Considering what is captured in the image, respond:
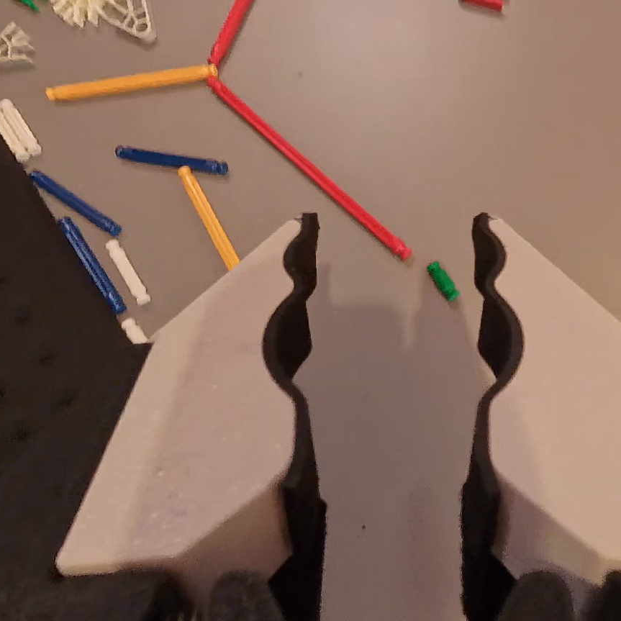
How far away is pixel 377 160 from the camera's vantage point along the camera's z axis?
0.843 feet

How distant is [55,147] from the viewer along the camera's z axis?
0.303m

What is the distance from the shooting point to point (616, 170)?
0.227m

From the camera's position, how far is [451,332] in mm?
237

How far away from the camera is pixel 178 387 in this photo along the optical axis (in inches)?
3.45

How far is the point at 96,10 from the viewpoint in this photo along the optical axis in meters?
0.303

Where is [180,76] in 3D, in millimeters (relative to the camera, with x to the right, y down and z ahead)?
(-60, -114, 284)

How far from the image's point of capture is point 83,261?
28.3 centimetres

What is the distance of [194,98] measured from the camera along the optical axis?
0.286 meters

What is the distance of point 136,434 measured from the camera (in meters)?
0.081
